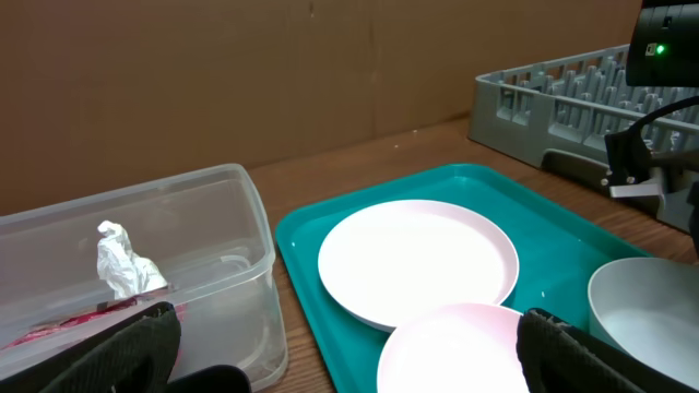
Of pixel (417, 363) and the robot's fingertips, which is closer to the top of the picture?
the robot's fingertips
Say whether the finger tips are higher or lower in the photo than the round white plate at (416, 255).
lower
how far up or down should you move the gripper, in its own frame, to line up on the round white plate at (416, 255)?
down: 13.9cm
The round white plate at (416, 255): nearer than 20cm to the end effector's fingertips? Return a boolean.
false
